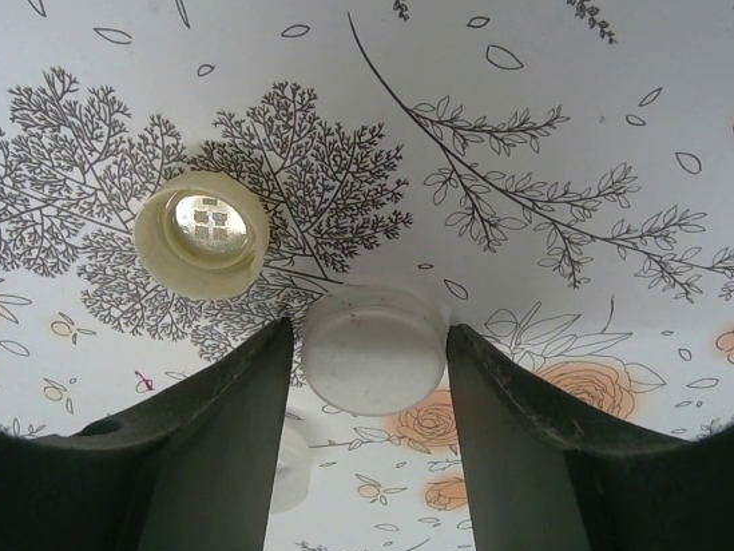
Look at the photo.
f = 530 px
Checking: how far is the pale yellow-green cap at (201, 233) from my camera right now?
Approximately 13.2 cm.
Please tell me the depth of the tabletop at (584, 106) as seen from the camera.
Roughly 11.4 cm.
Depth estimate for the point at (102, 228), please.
I'd say 13.4 cm.
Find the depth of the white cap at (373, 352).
The white cap at (373, 352) sits about 14.2 cm away.
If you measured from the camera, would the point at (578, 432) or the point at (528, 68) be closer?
The nearer one is the point at (578, 432).
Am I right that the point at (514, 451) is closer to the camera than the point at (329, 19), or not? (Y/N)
Y
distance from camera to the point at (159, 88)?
The camera is 11.4 cm from the point at (159, 88).
